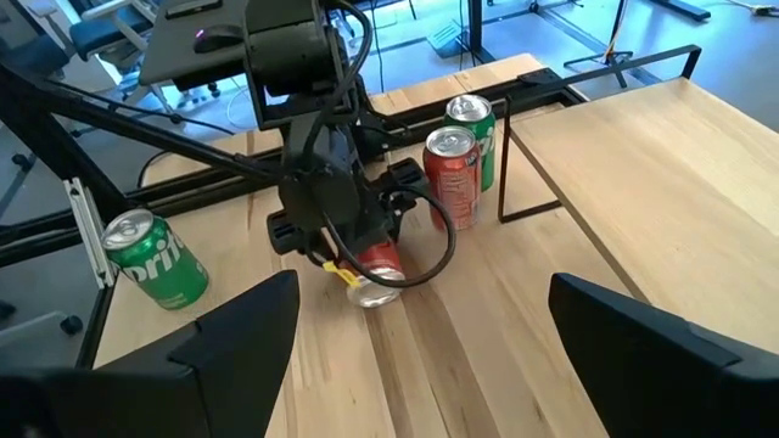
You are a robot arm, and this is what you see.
> After a horizontal flip of the image, would the green can near <147, 251> sit on the right side of the red can near <453, 156>?
yes
> In a left-right flipped copy of this picture, which side would the green can near <147, 251> be on relative to the red can near <453, 156>, right or left?
right
